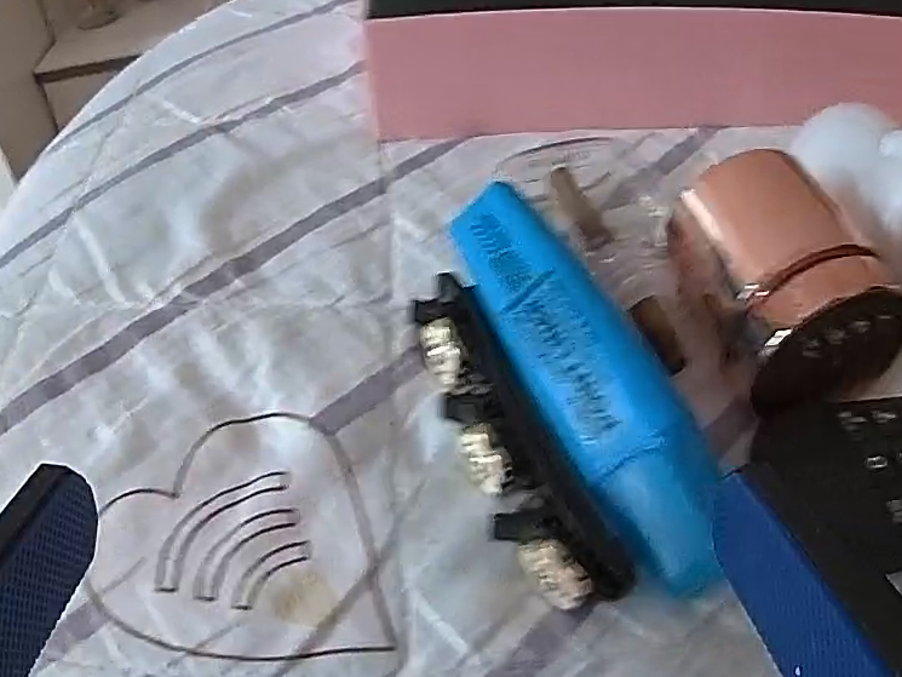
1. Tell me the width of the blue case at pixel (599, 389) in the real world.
The blue case at pixel (599, 389): about 2.6 cm.
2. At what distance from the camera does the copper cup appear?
Roughly 13.2 cm.
